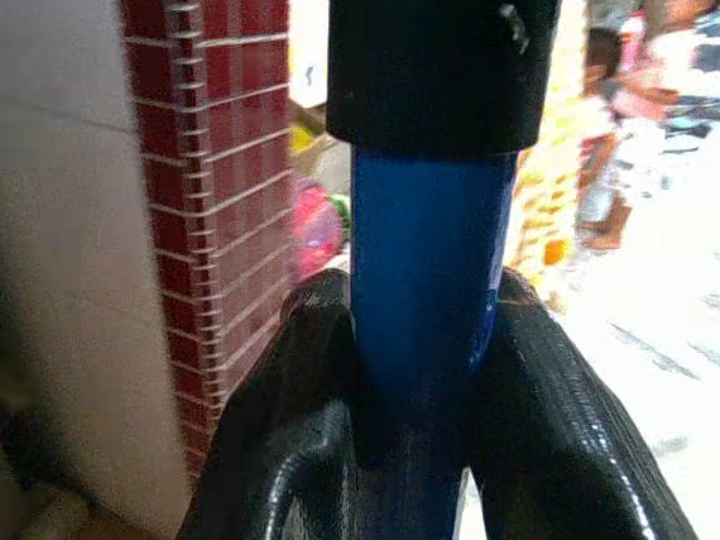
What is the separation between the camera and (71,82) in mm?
485

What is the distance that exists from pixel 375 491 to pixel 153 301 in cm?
54.2

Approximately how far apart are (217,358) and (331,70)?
548mm

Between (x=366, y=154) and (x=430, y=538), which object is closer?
(x=366, y=154)

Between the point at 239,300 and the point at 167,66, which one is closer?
the point at 167,66

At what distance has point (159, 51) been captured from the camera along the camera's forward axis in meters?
0.415

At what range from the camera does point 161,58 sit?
0.417 metres

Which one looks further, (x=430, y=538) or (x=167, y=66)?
(x=167, y=66)

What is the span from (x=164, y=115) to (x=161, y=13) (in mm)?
81

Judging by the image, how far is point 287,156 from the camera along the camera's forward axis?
0.591m

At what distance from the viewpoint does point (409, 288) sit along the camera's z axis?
62 mm

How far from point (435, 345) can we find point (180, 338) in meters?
0.551

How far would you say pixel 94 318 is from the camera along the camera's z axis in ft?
2.147

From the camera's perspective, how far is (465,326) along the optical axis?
0.214ft

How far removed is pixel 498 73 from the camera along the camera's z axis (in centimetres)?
5.6

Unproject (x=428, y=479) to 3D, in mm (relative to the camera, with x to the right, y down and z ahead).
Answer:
(11, 32, 80)

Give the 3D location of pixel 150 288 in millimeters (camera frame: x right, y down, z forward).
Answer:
(-230, 21, 565)

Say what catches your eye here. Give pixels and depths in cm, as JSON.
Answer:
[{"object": "blue broom handle", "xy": [428, 347], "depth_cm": 6.5}]
